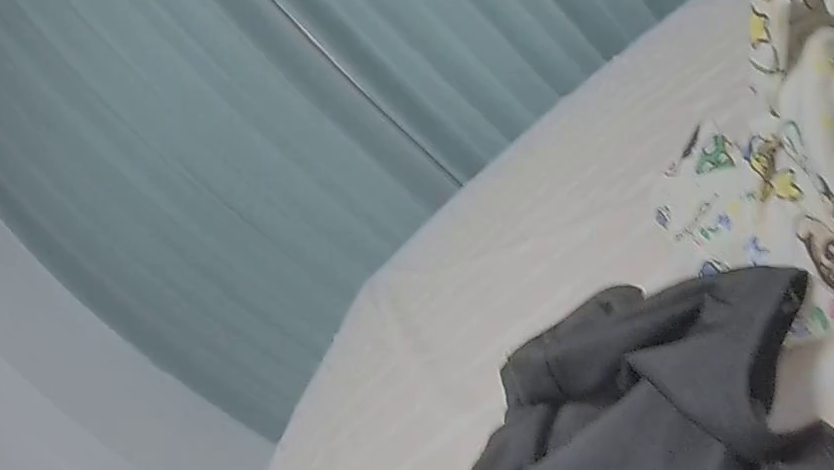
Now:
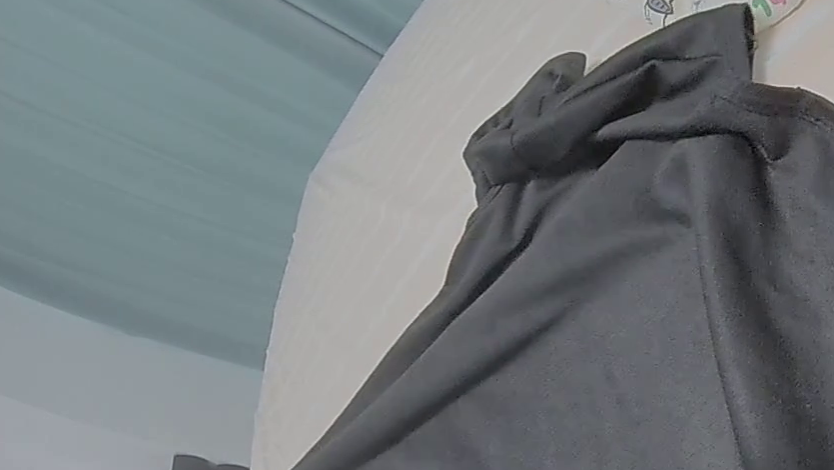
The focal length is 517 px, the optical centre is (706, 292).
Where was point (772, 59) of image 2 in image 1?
[818, 383]
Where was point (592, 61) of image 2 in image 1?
[643, 295]
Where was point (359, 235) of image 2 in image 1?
[386, 380]
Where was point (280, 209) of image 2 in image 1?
[331, 299]
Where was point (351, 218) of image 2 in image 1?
[384, 356]
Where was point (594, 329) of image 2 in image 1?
out of view
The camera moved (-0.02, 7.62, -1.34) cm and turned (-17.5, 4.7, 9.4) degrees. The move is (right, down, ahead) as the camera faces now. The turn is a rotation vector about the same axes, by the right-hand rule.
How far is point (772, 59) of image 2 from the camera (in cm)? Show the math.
Match in image 1: (818, 383)
Lens distortion: too large to triangulate
Depth ≈ 23.4 cm
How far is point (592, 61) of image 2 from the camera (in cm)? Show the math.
Match in image 1: (643, 295)
Lens distortion: too large to triangulate
Depth ≈ 34.0 cm
